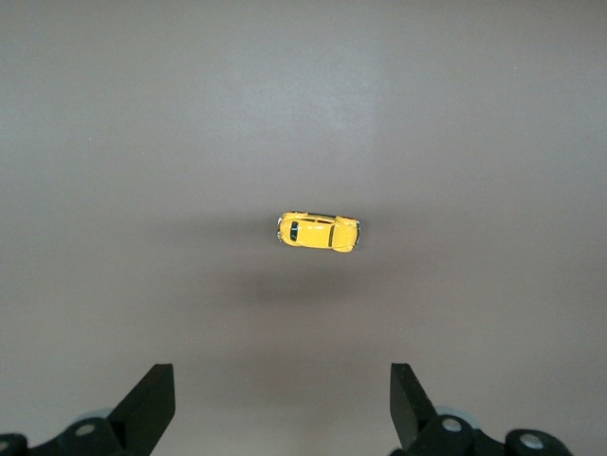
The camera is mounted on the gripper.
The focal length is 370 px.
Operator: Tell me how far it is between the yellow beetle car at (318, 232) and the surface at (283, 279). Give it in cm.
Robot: around 9.7 centimeters
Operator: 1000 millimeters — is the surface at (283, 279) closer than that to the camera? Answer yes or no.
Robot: yes
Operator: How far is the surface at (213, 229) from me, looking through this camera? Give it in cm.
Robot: around 51.6 centimeters
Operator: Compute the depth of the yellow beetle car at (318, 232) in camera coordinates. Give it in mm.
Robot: around 486 millimeters
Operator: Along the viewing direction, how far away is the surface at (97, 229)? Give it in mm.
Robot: around 512 millimeters
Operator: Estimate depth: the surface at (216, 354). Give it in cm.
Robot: around 55.5 centimeters
